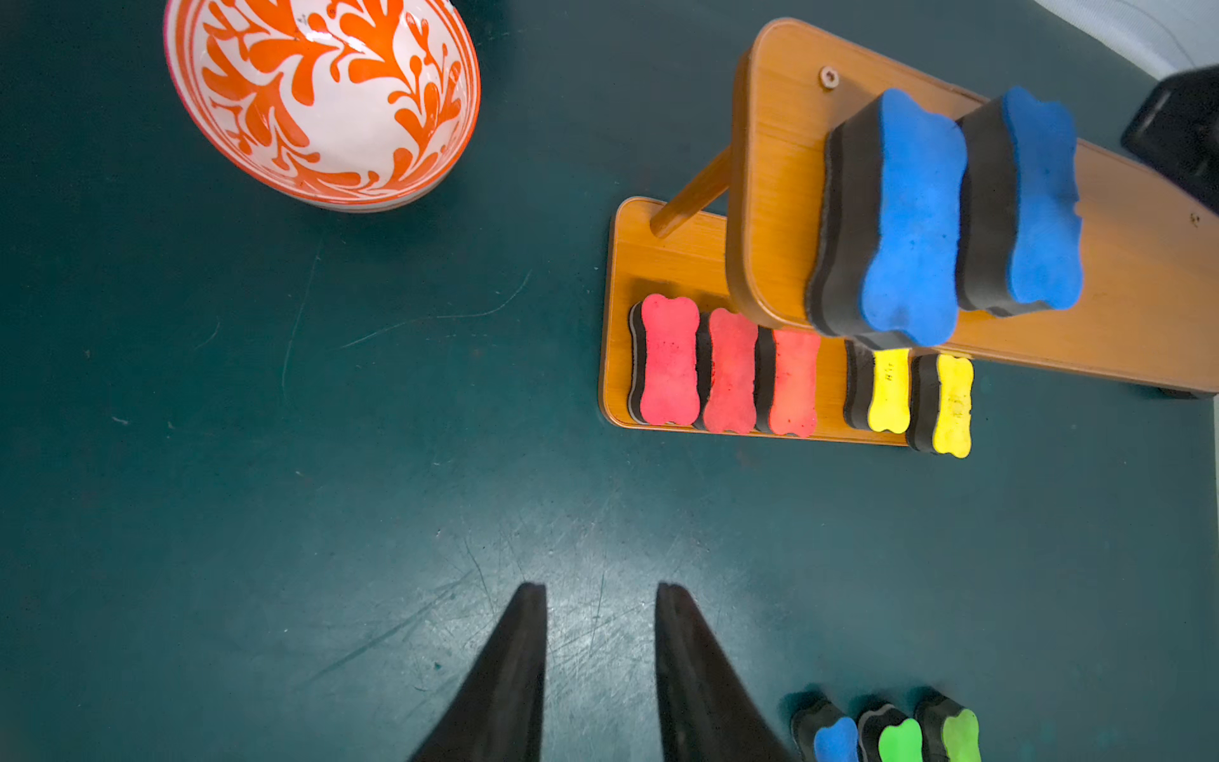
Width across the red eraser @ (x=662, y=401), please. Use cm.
about 3.6 centimeters

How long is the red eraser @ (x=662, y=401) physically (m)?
about 0.069 meters

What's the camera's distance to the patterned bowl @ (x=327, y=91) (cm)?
about 21.0 centimeters

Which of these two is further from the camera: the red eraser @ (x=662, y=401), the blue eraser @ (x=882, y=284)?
the red eraser

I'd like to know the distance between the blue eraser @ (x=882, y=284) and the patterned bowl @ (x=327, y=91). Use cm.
about 25.6 centimeters

